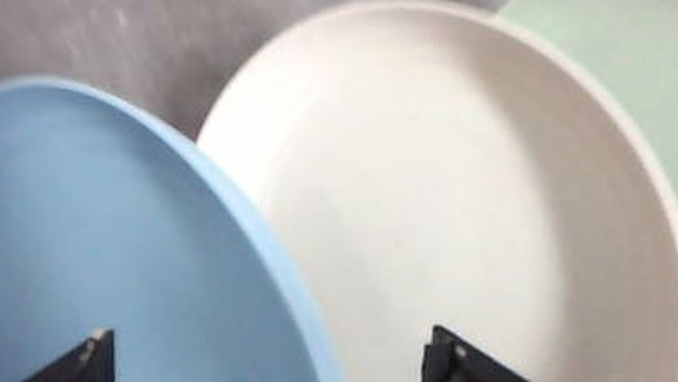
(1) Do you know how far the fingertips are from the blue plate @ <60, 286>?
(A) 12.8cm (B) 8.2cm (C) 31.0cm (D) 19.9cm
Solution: (A)
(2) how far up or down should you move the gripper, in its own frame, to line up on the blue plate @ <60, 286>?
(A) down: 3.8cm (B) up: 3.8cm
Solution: (A)
